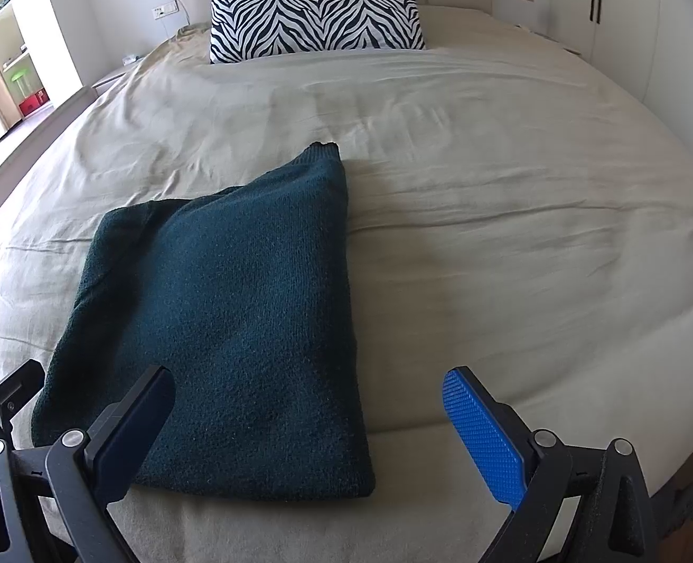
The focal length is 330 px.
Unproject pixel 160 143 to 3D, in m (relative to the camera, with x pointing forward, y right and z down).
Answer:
(0.426, -0.291, -0.221)

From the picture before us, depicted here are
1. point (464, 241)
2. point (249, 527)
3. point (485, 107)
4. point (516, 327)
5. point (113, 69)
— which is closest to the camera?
point (249, 527)

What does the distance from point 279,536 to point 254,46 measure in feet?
3.226

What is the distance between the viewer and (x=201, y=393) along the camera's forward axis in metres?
0.171

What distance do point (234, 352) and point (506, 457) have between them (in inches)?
6.26

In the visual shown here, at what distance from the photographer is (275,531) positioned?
15.5 centimetres

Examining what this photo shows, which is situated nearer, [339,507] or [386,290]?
[339,507]

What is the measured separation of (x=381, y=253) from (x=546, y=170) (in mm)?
277

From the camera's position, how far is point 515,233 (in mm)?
294

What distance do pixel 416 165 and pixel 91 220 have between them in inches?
16.42

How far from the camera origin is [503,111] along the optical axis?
449mm

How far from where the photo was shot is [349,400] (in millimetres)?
170

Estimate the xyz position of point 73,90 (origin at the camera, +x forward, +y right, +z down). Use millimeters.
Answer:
(1250, -1696, -1239)

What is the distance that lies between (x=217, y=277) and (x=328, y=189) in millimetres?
117

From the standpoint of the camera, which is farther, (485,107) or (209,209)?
(485,107)

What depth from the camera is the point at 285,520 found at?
0.160 meters

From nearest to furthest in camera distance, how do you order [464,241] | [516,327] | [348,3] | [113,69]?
[516,327]
[464,241]
[348,3]
[113,69]

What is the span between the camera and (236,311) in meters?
0.199

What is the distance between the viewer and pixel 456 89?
49.2 centimetres

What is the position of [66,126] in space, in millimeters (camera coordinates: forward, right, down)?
(1129, -1493, -855)

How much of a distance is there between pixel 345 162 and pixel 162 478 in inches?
13.94

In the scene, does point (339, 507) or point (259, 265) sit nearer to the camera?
point (339, 507)

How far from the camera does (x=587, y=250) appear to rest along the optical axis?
281 mm
